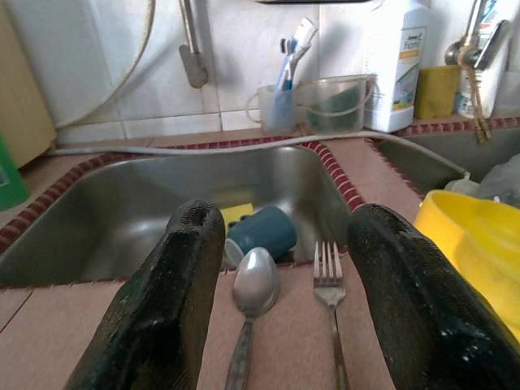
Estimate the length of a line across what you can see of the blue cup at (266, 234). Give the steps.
Physical size ≈ 11.6 cm
Opposite edges: (227, 256), (291, 221)
Size in the image = √((291 - 227)² + (256 - 221)²) = 73 px
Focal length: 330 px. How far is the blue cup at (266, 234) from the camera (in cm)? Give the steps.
Distance from the camera = focal length × physical size / size in the image = 330 × 11.6 / 73 = 52.4 cm
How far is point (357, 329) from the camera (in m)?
0.226
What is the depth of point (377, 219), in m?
0.092
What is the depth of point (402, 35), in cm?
49.1
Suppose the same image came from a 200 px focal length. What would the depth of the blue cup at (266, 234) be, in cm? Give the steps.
Distance from the camera = focal length × physical size / size in the image = 200 × 11.6 / 73 = 31.8 cm
